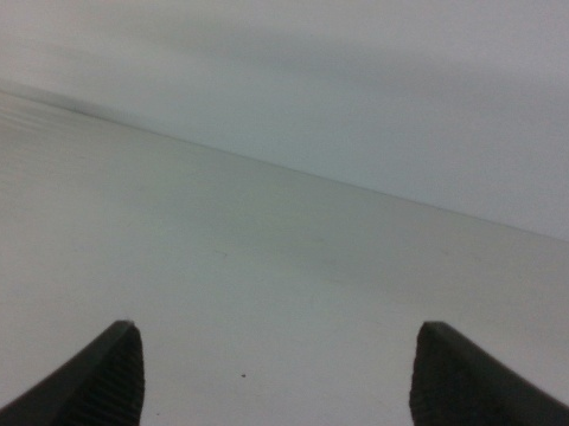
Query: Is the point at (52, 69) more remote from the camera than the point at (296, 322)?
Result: Yes
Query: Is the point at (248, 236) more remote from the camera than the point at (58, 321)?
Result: Yes
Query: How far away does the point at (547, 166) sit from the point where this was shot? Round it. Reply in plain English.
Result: The distance between the lens and the point at (547, 166) is 58 cm.
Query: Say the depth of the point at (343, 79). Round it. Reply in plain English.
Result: In this image, the depth of the point at (343, 79) is roughly 62 cm.
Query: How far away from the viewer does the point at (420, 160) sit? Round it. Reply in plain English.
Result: The point at (420, 160) is at a depth of 63 cm.
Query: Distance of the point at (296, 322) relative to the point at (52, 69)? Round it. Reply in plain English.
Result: The straight-line distance between the point at (52, 69) and the point at (296, 322) is 59 cm.
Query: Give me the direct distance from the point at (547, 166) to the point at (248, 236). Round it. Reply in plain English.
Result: The estimated distance from the point at (248, 236) to the point at (547, 166) is 32 cm.
